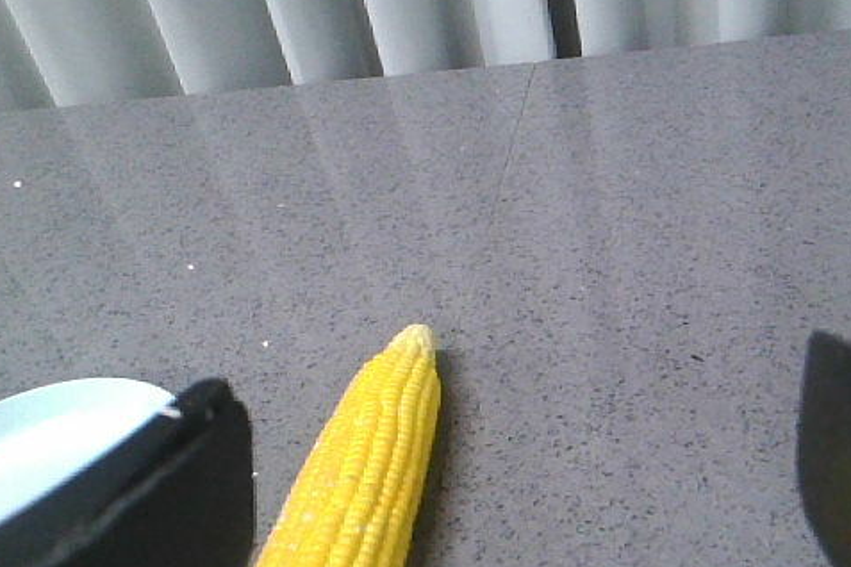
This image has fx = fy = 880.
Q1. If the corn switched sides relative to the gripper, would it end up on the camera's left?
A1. no

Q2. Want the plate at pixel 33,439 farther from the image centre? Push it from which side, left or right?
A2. right

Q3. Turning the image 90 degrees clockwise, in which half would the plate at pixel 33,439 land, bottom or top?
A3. top

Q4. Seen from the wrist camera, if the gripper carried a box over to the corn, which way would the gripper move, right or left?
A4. left

